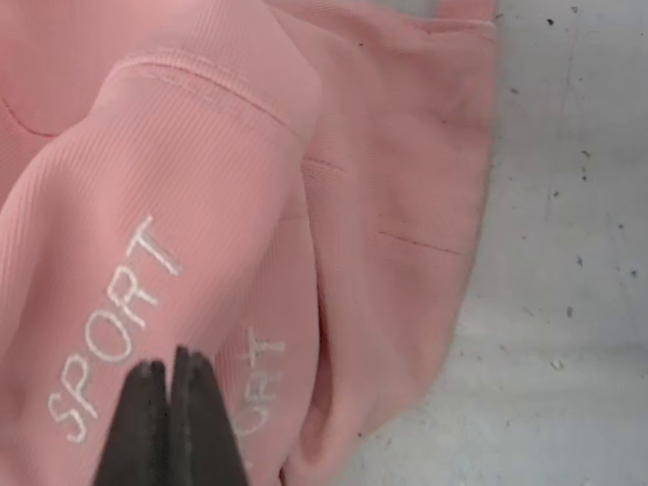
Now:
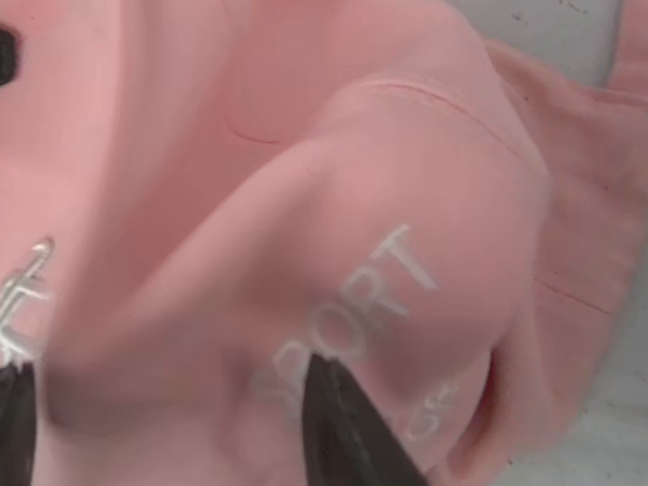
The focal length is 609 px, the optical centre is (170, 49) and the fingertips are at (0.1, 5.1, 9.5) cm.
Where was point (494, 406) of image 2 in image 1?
[332, 378]
